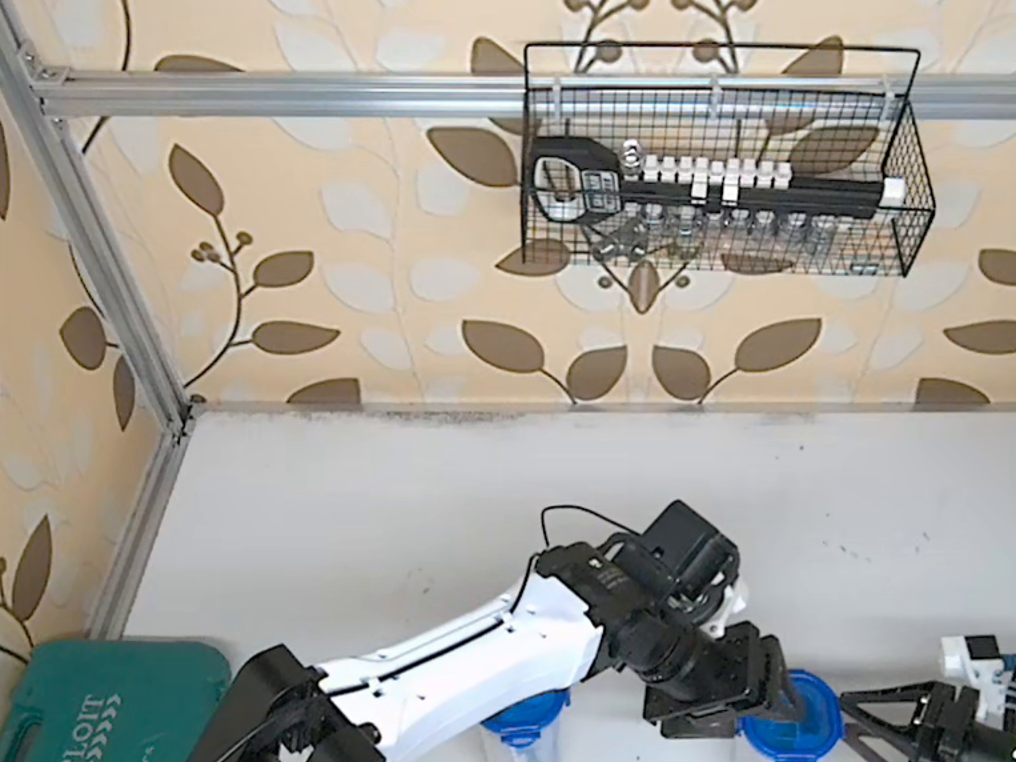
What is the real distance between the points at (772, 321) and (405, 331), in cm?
43.8
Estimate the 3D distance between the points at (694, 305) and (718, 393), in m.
0.15
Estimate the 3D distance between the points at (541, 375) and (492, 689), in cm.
72.9
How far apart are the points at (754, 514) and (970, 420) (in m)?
0.33
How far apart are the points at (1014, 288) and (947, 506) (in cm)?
25.9
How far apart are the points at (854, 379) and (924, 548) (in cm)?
24.9
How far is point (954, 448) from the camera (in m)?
1.19
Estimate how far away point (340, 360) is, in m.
1.20
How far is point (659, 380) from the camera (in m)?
1.23
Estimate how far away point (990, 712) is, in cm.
78.0
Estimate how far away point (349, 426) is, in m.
1.22
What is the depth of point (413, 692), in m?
0.52
